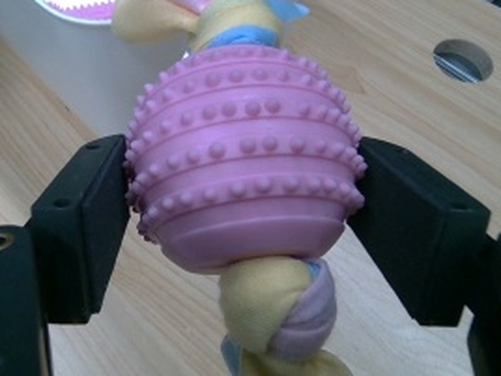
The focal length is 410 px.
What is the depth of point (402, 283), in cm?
7.8
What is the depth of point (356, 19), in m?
0.376
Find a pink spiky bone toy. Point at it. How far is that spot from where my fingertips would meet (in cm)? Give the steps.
Where the fingertips would meet: at (239, 175), depth ~ 11.2 cm
Pink spiky bone toy: at (247, 165), depth ~ 7.6 cm
Ahead = object depth - fingertip depth = 7.6 - 11.2 = -3.6 cm
Right of the fingertips ~ -0.1 cm
Down from the fingertips ~ -0.4 cm
Distance = sqrt(ahead**2 + right**2 + down**2) = sqrt((-3.6)**2 + (-0.1)**2 + (-0.4)**2) = 3.6 cm
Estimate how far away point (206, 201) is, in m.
0.075
